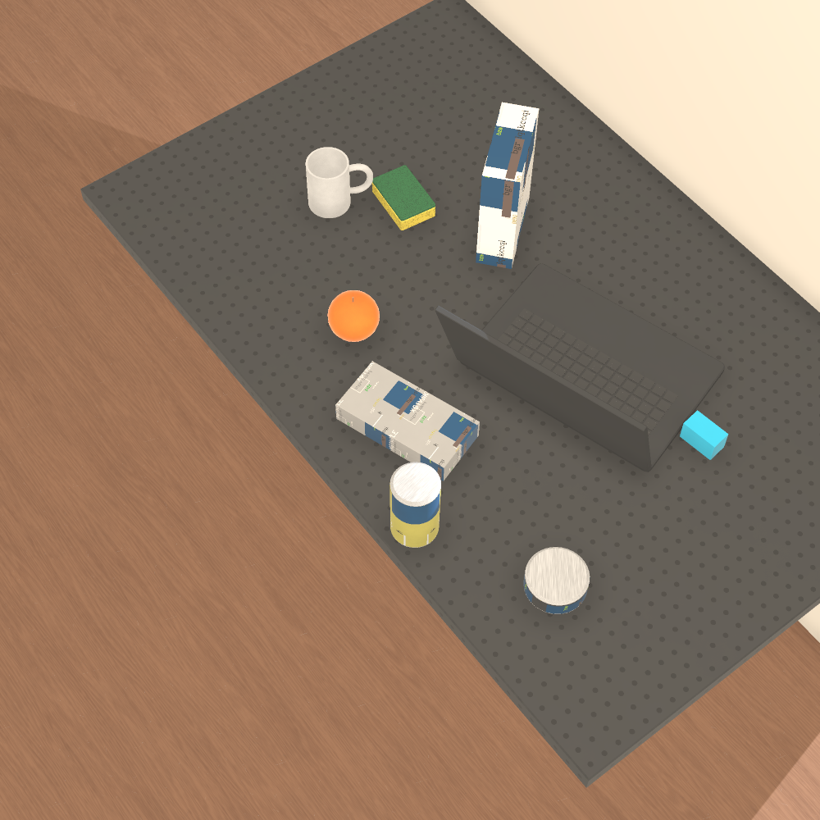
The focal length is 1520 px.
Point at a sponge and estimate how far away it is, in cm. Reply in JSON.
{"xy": [403, 198], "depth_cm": 234.1}
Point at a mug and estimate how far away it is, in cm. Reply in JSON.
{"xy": [332, 181], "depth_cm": 228.6}
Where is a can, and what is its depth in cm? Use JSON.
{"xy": [556, 580], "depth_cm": 198.2}
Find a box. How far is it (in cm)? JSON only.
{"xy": [407, 420], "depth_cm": 211.1}
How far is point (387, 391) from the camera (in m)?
2.137
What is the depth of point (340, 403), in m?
2.125
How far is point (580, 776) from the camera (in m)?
1.890
